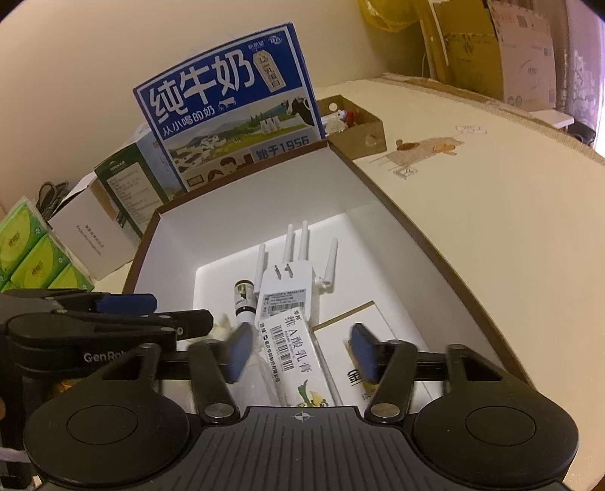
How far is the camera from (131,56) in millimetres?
726

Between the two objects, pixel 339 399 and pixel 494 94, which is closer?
pixel 339 399

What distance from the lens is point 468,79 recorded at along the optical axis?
0.687m

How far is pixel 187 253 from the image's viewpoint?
38.6 centimetres

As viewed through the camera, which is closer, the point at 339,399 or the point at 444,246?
the point at 339,399

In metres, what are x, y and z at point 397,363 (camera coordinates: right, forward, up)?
(0.029, 0.080, -0.032)

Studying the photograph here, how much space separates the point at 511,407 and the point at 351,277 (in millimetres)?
268

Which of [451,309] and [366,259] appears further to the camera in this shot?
[366,259]

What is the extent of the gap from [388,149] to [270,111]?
284 millimetres

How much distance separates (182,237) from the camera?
368mm

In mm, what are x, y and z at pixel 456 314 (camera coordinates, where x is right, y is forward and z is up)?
(89, 144, -30)

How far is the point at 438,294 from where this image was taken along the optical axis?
0.540ft

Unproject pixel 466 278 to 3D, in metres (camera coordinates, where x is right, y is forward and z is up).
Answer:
(0.180, 0.273, -0.018)

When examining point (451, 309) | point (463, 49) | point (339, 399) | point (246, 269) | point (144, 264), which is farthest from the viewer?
point (463, 49)

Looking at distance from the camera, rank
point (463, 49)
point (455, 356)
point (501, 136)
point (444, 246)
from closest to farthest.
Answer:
point (455, 356) → point (444, 246) → point (501, 136) → point (463, 49)

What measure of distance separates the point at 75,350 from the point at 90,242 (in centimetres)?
49.3

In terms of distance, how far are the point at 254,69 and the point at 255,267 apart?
0.263 meters

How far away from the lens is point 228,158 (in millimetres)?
371

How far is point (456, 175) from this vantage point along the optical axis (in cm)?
40.2

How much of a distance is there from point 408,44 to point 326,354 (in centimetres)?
140.0

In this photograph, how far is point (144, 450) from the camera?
0.040 meters

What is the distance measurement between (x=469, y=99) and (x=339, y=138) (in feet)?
1.734

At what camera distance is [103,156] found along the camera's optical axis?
36.23 inches
